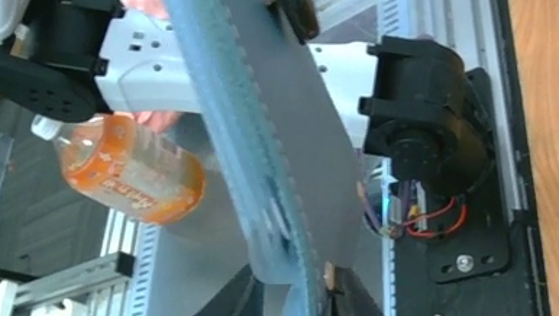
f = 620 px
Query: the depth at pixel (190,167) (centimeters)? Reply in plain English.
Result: It's 76.3 centimetres away.
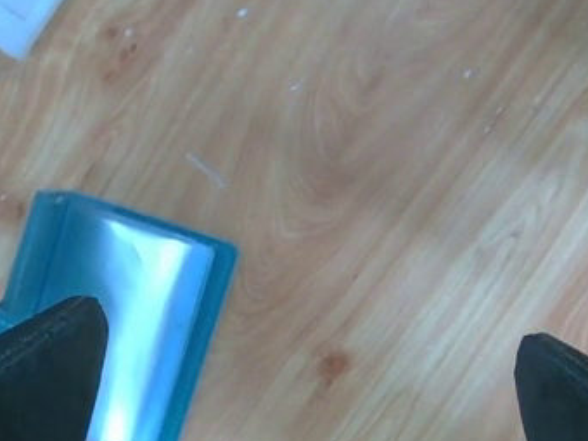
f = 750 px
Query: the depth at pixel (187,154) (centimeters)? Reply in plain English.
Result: It's 33.3 centimetres away.
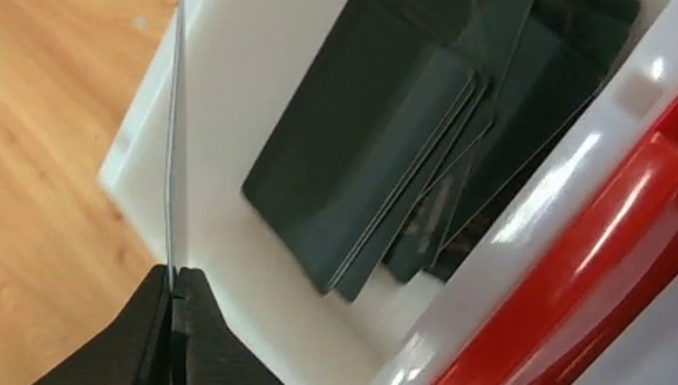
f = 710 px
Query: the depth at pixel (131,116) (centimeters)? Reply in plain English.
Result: It's 21.4 centimetres away.
